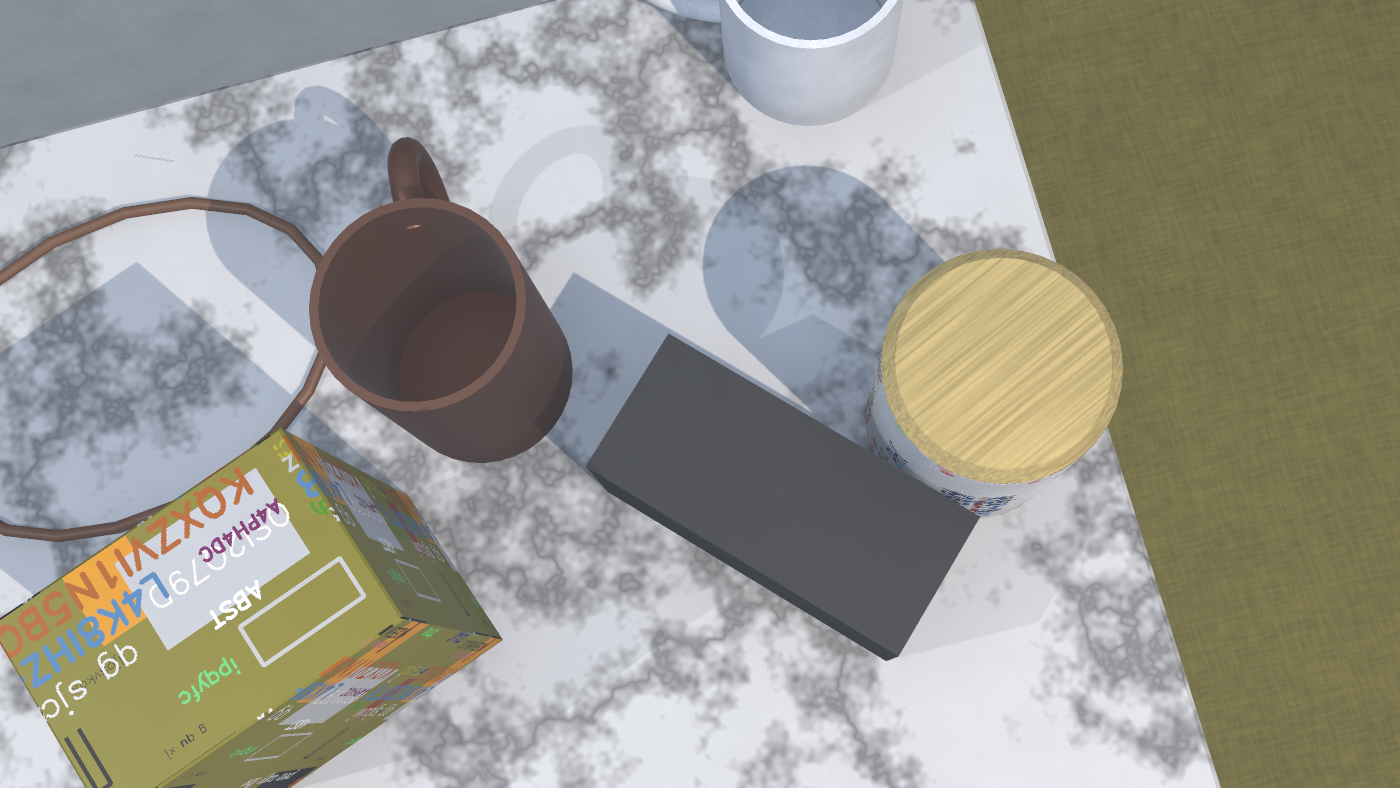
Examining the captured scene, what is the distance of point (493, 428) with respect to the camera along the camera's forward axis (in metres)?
0.563

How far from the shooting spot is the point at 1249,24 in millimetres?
1622

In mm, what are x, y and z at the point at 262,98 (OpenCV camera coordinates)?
(-173, -117, 651)

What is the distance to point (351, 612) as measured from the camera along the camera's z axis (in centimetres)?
45.2

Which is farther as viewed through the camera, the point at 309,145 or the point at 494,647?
the point at 309,145

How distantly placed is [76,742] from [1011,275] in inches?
11.92

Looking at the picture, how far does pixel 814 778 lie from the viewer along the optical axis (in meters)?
0.593

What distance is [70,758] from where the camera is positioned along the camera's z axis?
44.8 cm

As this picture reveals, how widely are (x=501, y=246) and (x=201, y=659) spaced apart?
0.508 feet

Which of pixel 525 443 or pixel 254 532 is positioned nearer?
pixel 254 532

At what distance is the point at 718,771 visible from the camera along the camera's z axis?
595 mm

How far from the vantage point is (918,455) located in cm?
51.4

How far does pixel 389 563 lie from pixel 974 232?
26.5 cm

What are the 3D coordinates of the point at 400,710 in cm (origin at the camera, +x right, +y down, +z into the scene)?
(-10.9, 11.6, 60.2)

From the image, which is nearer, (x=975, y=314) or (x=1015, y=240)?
(x=975, y=314)

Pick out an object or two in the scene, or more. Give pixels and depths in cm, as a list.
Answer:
- mug (439, 321): 62.7 cm
- can (994, 378): 50.5 cm

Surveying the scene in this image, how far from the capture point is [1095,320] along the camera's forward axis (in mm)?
506

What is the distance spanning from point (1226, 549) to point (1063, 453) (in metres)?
1.106
